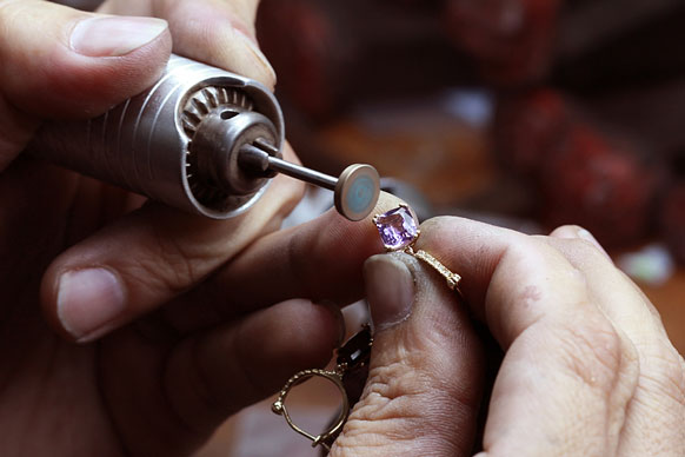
<question>What's farther from the viewpoint: the spot at pixel (135,385) or the metal shaft seen at (343,187)? Reply in plain English.</question>
<answer>I'd go with the spot at pixel (135,385).</answer>
<question>What's farther from the viewpoint: the gold ring seen at (406,238) or the spot at pixel (248,375)? Reply in plain English.</question>
<answer>I'd go with the spot at pixel (248,375).</answer>
<question>Tell me the distance from the viewpoint to the metal handpiece seen at (184,143). Reply in plain English.</question>
<answer>The camera is 20.4 cm from the metal handpiece seen at (184,143).</answer>
<question>Not the pixel distance, the real one: how far is the metal handpiece seen at (184,143) from the metal shaft seen at (343,187)? Reply in plain English.</question>
<answer>I get 3.1 cm.</answer>
<question>is the spot at pixel (503,284) closer than 40 cm to the camera
Yes or no?</question>
<answer>Yes</answer>
<question>I want to know how far the spot at pixel (533,342) is from the camera. Reply in plain English.</question>
<answer>I'd estimate 18.2 cm.</answer>
